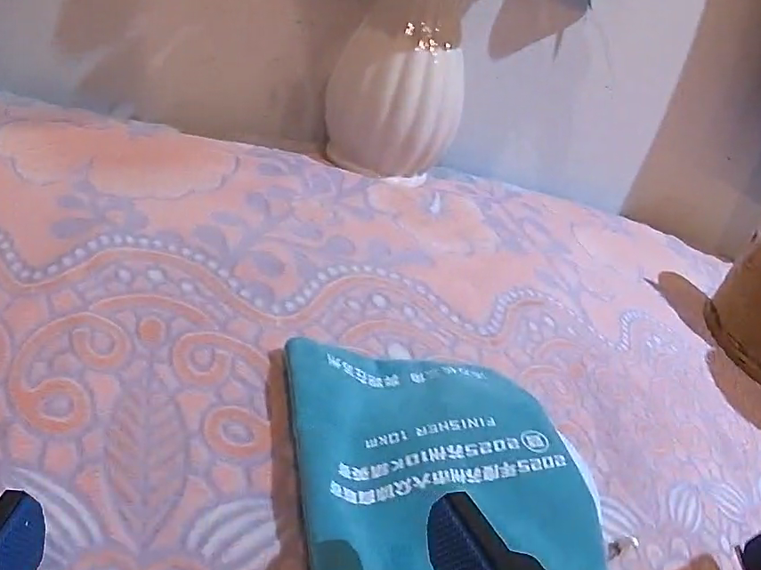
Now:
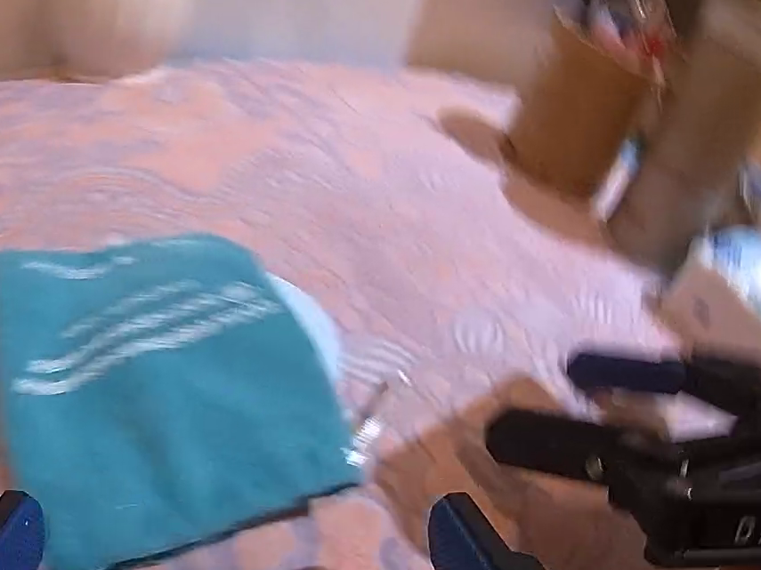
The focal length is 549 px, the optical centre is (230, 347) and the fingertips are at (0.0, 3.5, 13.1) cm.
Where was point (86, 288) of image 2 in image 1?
[385, 399]
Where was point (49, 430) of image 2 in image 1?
[354, 541]
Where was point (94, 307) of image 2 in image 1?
[401, 423]
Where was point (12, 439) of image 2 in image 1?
[317, 542]
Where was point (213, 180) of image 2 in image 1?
[482, 310]
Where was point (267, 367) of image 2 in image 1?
[556, 520]
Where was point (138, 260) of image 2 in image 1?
[430, 382]
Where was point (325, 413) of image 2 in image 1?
out of view
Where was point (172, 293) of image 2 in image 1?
[474, 428]
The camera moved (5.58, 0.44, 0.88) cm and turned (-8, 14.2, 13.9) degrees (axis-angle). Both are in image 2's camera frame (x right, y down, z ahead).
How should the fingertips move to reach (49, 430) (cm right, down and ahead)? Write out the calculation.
Same point in image 1: (354, 541)
Lens distortion: too large to triangulate
Depth ~ 13.6 cm
Right of the camera ~ -4.7 cm
Down from the camera ~ 2.2 cm
From the fingertips = (right, down, depth) - fingertips = (-4.7, 2.2, 13.6) - (0.0, 3.5, 13.1) = (-4.7, -1.3, 0.5) cm
Would the fingertips close on that exact spot? maybe
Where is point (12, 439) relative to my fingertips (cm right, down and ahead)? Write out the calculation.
Same point in image 1: (317, 542)
Lens distortion: too large to triangulate
Depth ~ 13.5 cm
Right of the camera ~ -5.8 cm
Down from the camera ~ 2.4 cm
From the fingertips = (right, down, depth) - fingertips = (-5.8, 2.4, 13.5) - (0.0, 3.5, 13.1) = (-5.8, -1.1, 0.4) cm
Would the fingertips close on that exact spot? no
